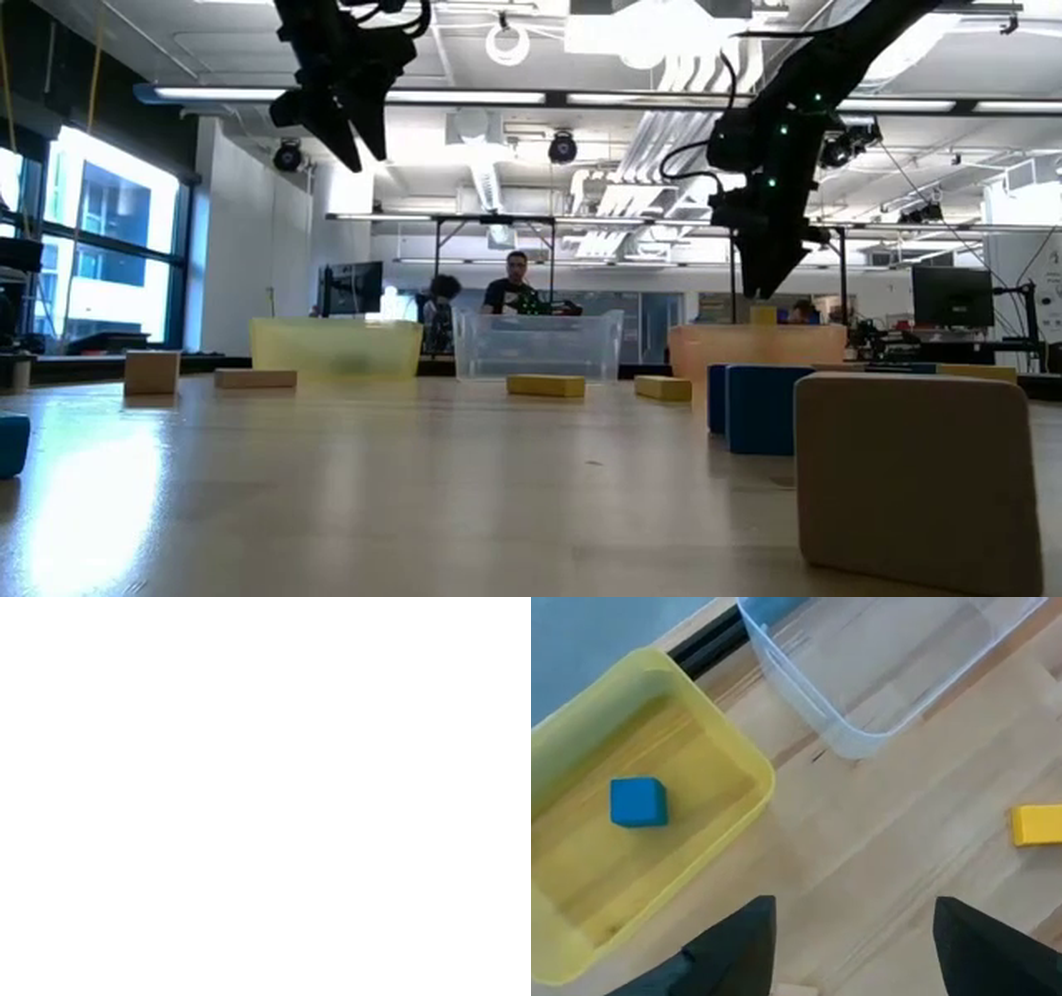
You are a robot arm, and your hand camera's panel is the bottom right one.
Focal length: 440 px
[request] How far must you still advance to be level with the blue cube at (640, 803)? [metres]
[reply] 0.185 m
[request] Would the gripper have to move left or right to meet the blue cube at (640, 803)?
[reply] left
